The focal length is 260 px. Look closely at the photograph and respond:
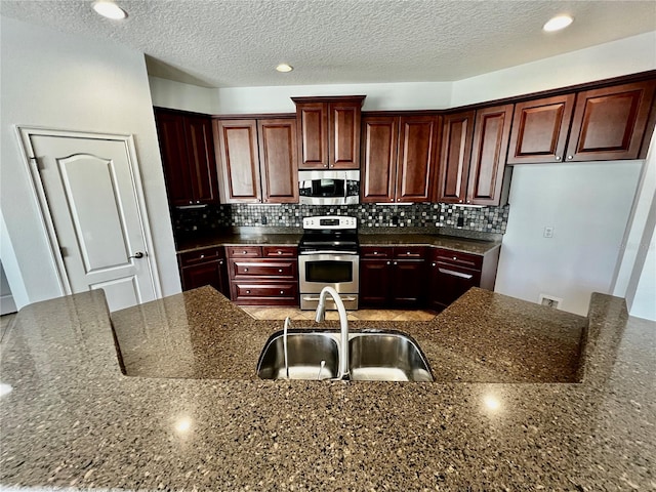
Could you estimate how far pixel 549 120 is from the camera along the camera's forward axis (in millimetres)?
2320

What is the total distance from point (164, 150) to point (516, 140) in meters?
3.56

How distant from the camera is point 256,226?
142 inches

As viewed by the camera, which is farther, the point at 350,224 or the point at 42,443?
the point at 350,224

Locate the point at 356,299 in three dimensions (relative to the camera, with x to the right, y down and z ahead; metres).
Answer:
(0.34, 0.65, 3.15)

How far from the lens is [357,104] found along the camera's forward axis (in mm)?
2855

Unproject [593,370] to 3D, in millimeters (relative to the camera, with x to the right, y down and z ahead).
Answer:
(785, 368, 768)

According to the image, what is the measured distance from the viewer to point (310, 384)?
2.36ft

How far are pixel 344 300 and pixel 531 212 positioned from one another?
221 cm

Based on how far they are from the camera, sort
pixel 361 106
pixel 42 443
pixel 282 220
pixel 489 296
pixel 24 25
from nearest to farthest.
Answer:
1. pixel 42 443
2. pixel 489 296
3. pixel 24 25
4. pixel 361 106
5. pixel 282 220

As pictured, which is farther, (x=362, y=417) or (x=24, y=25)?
(x=24, y=25)

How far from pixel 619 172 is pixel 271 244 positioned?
334 cm

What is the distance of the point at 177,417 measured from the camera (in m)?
0.62

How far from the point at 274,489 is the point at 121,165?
9.07 feet

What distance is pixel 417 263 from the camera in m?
3.07

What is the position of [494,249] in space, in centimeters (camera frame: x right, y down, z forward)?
(182, 4, 284)

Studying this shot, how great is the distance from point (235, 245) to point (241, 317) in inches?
79.1

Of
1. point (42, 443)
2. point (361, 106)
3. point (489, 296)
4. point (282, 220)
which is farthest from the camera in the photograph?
point (282, 220)

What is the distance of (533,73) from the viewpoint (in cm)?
254

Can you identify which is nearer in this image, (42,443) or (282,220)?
(42,443)

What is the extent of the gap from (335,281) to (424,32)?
2.44m

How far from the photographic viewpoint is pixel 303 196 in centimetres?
315

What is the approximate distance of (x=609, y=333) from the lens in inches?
38.5
